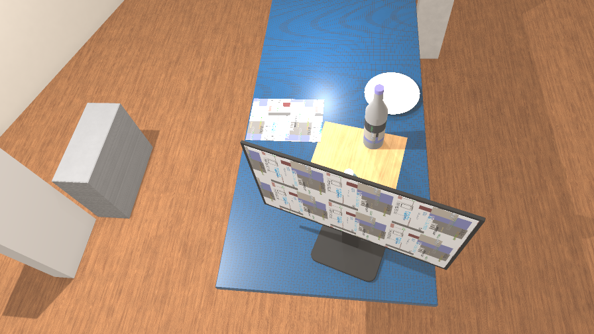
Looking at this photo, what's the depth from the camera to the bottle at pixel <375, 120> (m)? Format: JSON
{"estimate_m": 1.35}
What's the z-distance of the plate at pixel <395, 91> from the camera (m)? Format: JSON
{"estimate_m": 1.63}
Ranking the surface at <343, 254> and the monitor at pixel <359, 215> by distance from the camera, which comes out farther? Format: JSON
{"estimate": "surface at <343, 254>"}
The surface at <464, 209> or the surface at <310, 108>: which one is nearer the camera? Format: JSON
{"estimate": "surface at <310, 108>"}
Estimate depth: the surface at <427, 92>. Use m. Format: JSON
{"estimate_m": 2.72}
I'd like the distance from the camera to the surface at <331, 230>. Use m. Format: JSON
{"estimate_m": 1.35}
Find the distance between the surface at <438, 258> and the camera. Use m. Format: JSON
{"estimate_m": 1.08}
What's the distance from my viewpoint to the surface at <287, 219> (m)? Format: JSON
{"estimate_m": 1.40}
